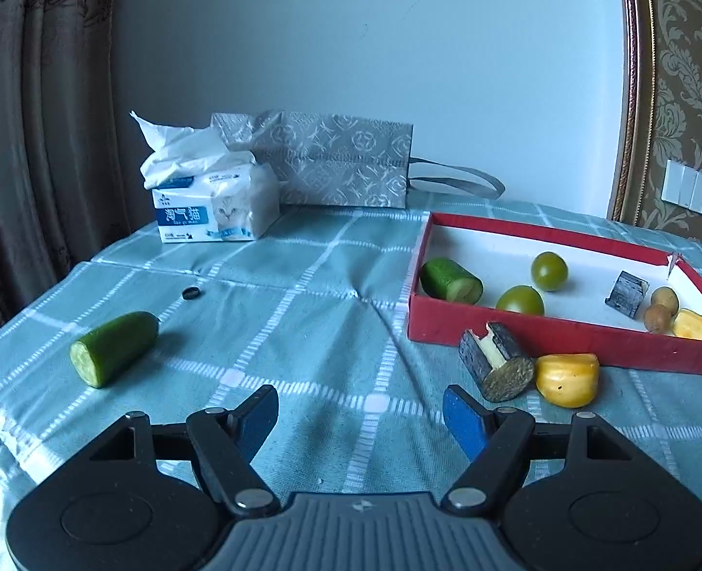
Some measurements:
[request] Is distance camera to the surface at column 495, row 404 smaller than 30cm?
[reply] yep
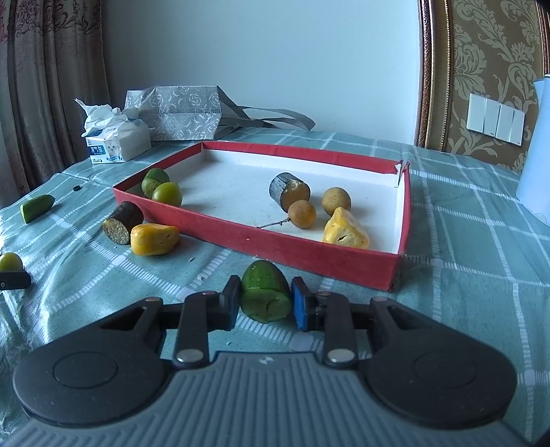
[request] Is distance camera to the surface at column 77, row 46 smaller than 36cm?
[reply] nope
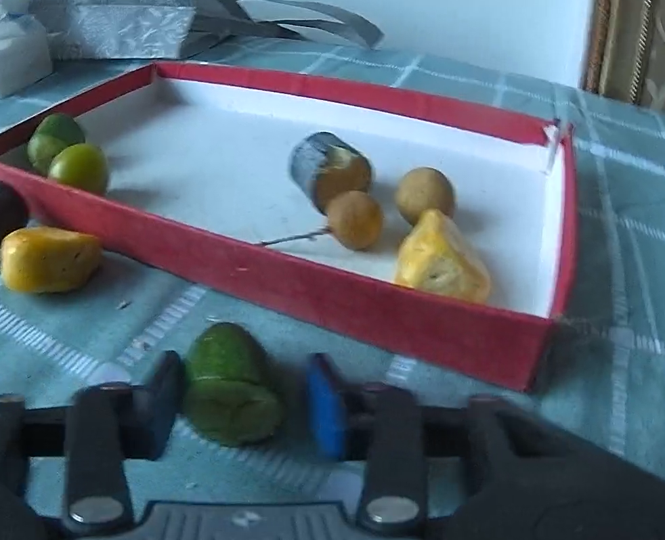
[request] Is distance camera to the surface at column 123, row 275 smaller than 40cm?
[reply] yep
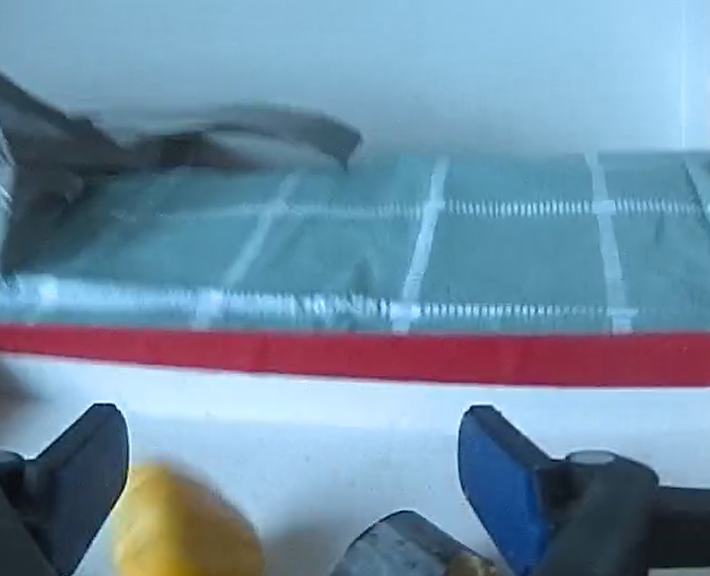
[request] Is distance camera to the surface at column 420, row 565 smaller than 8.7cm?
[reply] nope
